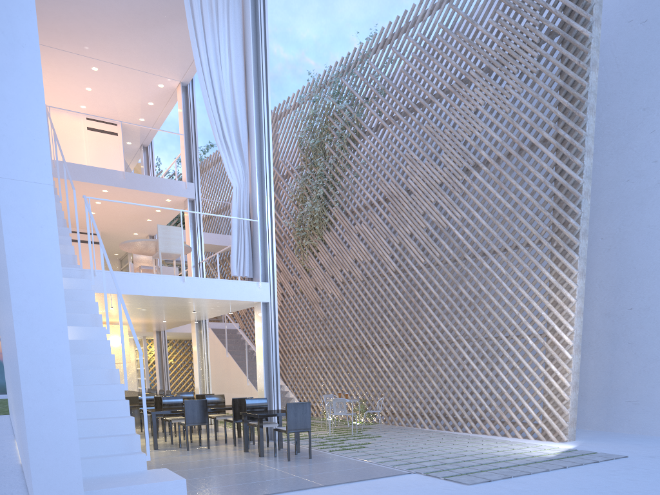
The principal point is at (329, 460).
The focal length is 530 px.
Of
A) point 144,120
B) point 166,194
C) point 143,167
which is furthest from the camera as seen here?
point 143,167

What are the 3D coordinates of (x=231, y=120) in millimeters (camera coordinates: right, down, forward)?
(-819, -2832, 4419)

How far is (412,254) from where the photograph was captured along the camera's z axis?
217 inches

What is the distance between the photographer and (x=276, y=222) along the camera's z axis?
291 inches

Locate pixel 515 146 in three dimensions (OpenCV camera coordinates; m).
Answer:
(2.00, -3.39, 5.72)

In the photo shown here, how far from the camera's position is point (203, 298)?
171 inches

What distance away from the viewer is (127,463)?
2813 millimetres

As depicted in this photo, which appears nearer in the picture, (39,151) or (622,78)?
(39,151)

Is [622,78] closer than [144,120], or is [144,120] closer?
[622,78]

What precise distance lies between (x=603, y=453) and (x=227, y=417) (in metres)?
3.17

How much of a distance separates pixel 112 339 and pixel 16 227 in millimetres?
4054

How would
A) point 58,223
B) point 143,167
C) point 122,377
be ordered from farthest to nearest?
point 122,377
point 143,167
point 58,223

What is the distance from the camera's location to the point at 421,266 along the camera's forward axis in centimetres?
545

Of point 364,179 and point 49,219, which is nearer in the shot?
point 49,219

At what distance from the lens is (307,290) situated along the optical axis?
703 cm

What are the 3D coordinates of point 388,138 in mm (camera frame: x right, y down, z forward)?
(615, -3394, 5592)

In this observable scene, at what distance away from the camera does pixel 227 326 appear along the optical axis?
8448mm

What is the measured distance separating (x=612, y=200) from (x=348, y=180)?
9.28 feet

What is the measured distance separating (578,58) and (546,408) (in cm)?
270

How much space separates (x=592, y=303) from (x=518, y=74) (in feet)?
8.68

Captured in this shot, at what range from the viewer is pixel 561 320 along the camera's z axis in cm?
435

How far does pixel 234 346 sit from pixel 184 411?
3.80m

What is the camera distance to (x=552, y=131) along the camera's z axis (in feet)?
17.5
